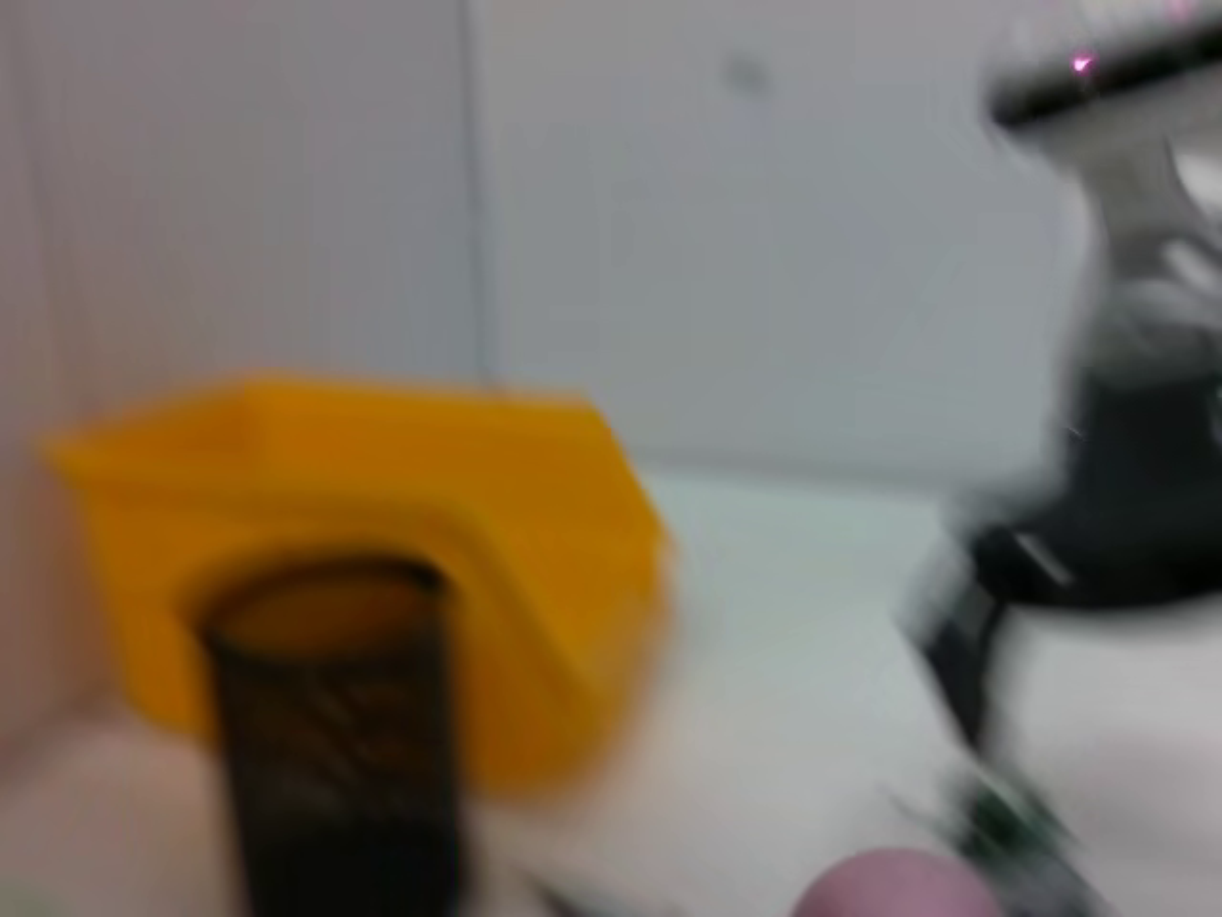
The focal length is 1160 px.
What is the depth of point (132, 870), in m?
0.402
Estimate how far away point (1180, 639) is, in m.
0.563
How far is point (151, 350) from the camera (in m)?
0.544
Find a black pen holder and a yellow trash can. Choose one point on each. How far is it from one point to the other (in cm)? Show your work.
Black pen holder: at (335, 747), depth: about 33.6 cm
Yellow trash can: at (384, 497), depth: about 41.3 cm
Gap in the image plane: about 7.0 cm
Depth gap = 41.3 - 33.6 = 7.7 cm
Total distance = sqrt(gap in the image plane^2 + depth gap^2) = sqrt(7.0^2 + 7.7^2) = 10.4 cm
